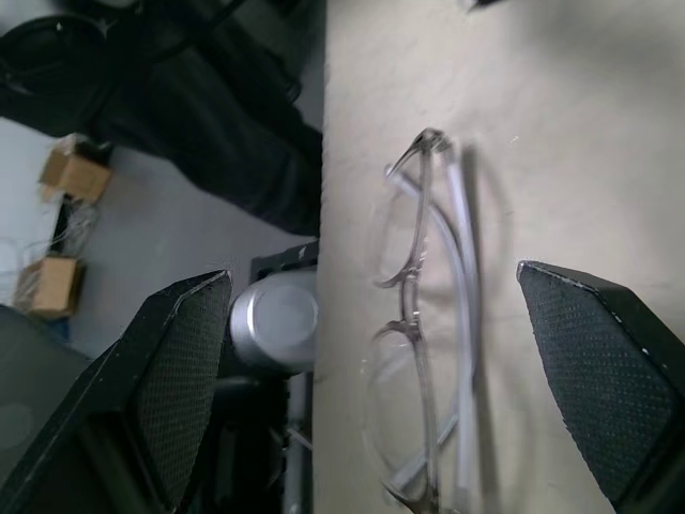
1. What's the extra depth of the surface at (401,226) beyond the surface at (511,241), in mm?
about 31 mm
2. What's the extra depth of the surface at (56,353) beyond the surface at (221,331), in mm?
about 137 mm
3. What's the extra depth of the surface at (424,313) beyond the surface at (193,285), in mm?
about 72 mm
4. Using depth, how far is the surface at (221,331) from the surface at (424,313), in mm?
about 86 mm
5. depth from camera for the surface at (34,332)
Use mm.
about 226 mm
